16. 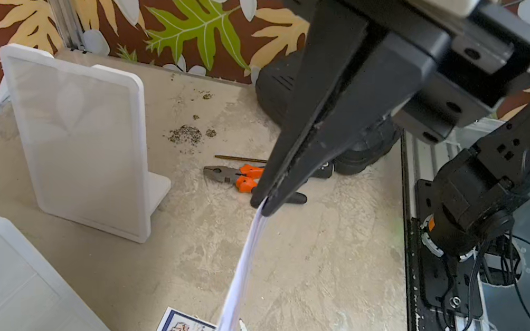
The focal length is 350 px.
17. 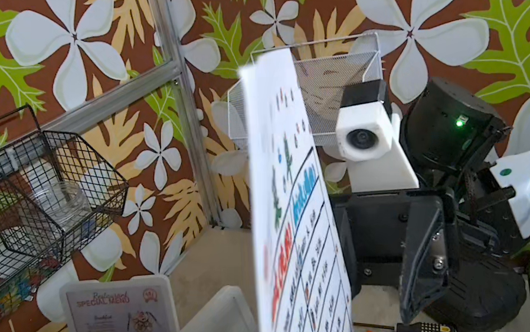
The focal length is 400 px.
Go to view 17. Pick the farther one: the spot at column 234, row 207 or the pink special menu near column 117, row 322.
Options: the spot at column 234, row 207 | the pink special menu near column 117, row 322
the spot at column 234, row 207

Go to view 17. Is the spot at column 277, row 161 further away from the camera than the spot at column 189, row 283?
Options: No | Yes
No

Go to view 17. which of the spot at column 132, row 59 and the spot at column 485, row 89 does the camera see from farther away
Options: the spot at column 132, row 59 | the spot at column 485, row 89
the spot at column 132, row 59

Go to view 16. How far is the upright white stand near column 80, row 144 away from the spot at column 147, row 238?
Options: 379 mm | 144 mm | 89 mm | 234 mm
144 mm

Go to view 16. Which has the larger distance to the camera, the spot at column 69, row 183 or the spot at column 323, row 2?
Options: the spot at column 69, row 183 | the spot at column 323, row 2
the spot at column 69, row 183

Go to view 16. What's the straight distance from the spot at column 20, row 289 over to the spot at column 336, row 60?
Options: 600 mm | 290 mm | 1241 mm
290 mm

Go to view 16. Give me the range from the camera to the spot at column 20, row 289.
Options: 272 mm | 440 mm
272 mm

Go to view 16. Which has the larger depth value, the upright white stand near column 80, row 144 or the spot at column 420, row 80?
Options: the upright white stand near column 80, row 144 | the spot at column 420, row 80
the upright white stand near column 80, row 144

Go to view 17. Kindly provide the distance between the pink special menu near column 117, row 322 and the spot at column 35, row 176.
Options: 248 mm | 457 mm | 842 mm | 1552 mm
248 mm

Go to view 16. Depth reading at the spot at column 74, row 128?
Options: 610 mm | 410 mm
410 mm

